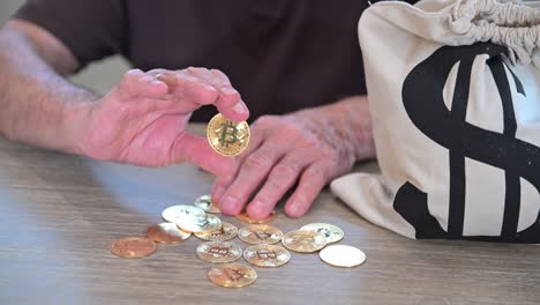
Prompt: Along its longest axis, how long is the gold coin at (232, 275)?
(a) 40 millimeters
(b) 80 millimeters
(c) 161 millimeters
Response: a

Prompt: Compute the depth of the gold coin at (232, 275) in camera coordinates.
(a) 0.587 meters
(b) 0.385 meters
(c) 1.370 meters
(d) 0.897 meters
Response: d

